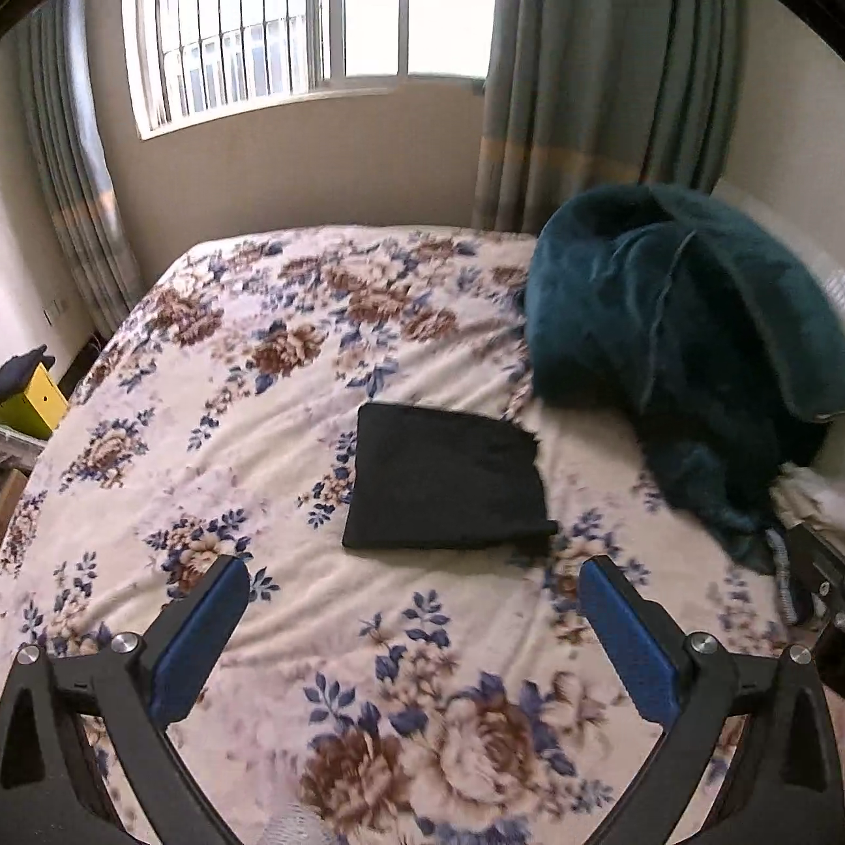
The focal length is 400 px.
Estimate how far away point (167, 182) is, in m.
1.164
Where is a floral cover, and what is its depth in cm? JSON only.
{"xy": [417, 696], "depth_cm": 42.3}
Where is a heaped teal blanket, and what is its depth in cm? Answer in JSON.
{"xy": [664, 308], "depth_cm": 61.3}
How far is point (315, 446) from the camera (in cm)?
65.4
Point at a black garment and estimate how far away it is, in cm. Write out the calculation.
Position in the image: (439, 478)
Edge pixels: (355, 475), (539, 478)
Size in the image = sqrt((539 - 355)**2 + (478 - 475)**2) = 184 px
True size ~ 29.3 cm
Depth = focal length * true size / size in the image = 400 * 29.3 / 184 = 63.7 cm
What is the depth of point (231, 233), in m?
1.371
